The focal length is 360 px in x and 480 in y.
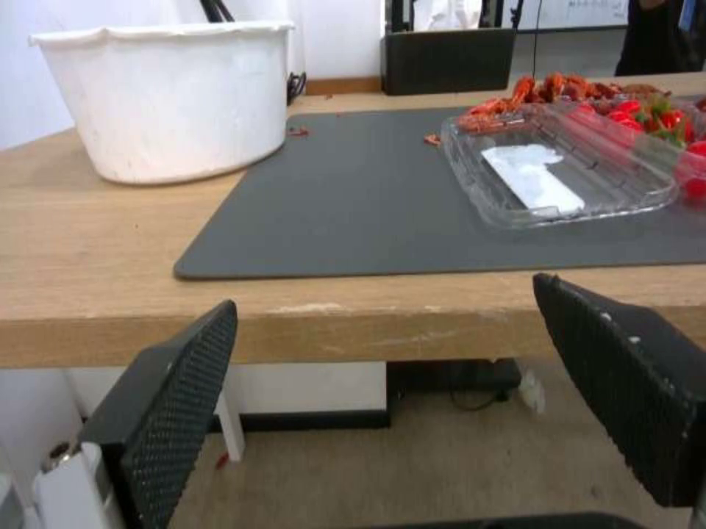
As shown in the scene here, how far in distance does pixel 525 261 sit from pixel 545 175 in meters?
0.11

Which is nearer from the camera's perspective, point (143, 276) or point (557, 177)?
point (143, 276)

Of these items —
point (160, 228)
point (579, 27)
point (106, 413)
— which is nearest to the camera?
point (106, 413)

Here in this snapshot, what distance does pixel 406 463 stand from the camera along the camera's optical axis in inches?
39.32

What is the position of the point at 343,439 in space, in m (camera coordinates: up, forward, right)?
(-0.383, 1.062, -0.024)

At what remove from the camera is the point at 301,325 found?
166mm

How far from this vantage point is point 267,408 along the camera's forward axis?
1.09 m

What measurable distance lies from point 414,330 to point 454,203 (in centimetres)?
10.8

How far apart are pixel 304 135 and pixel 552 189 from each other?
285mm

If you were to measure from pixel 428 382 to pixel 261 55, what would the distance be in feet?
3.27

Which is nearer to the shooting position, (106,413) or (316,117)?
(106,413)

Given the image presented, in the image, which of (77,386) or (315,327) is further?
(77,386)

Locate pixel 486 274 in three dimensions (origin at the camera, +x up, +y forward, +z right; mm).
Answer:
(-2, 180, 68)

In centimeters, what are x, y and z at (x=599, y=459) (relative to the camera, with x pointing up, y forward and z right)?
(-40.2, 98.8, 69.3)

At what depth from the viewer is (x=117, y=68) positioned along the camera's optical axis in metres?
0.27

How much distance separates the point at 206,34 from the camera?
266 mm

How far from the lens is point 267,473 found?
989 mm

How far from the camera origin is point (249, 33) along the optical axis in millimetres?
290

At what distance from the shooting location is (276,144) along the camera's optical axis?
0.37m

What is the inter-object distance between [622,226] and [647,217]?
0.02 m

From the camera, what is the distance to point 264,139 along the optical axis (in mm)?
347

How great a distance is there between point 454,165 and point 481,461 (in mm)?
883

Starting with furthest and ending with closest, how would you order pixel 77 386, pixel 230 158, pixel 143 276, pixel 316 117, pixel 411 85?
pixel 77 386, pixel 411 85, pixel 316 117, pixel 230 158, pixel 143 276
